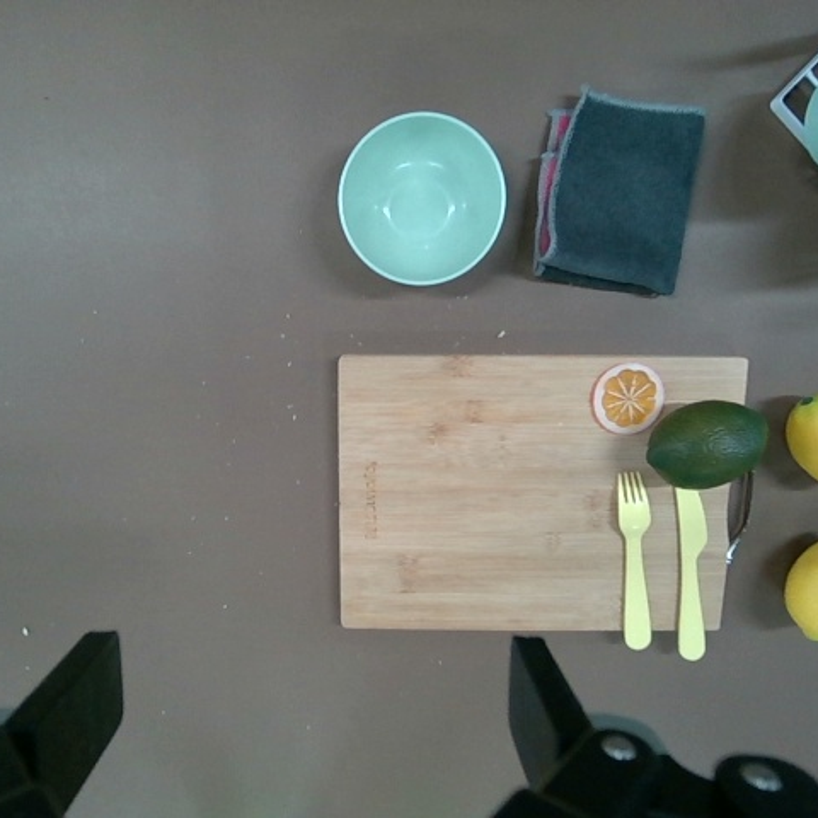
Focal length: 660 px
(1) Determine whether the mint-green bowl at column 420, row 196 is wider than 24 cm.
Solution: no
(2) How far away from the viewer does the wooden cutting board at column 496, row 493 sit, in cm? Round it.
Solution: 55 cm
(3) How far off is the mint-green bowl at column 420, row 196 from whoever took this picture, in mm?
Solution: 508 mm
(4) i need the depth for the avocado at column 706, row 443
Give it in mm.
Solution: 477 mm
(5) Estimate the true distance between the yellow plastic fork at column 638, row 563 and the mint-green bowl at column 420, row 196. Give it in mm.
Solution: 350 mm
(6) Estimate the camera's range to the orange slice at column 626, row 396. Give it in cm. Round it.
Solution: 53 cm
